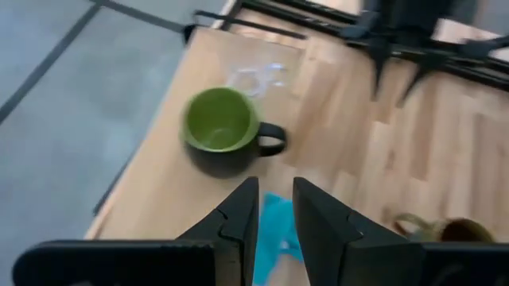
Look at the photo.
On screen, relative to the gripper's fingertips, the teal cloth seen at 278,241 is lower.
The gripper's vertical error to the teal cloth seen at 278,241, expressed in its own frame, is 257 millimeters down.
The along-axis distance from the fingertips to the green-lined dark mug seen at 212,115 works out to 240 millimeters.
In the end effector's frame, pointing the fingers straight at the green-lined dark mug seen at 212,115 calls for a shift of 69 millimeters to the left and 25 millimeters down.
